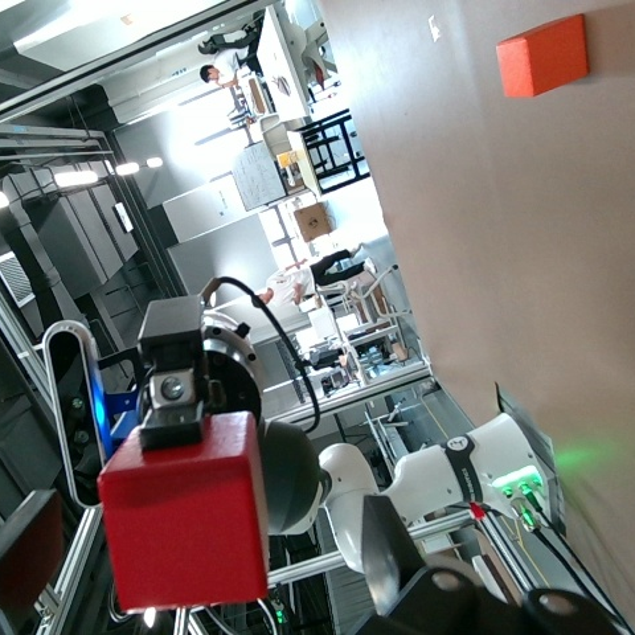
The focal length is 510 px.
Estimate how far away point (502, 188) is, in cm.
67.4
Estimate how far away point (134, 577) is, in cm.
18.5
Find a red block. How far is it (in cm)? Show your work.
Location: (543, 58)
Edge pixels: (535, 28), (555, 87)
Apparent size = √((555 - 535)² + (87 - 28)²) = 62 px
Physical size ≈ 5.1 cm
Distance from the camera = focal length · physical size / apparent size = 510 · 5.1 / 62 = 42.0 cm
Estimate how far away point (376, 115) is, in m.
1.154
